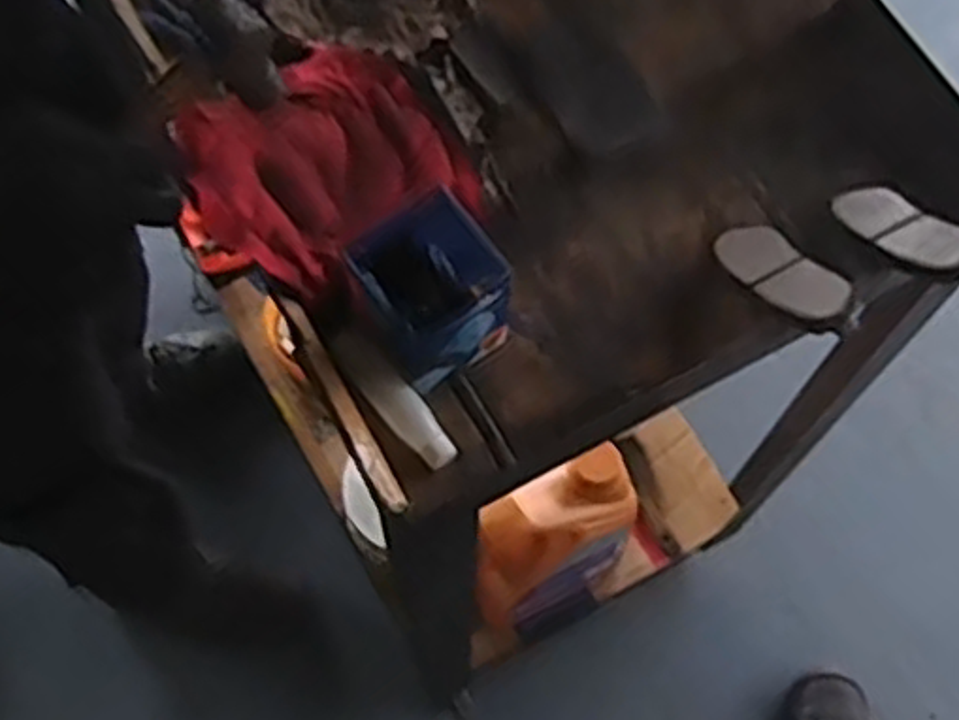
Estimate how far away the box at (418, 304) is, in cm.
63.8
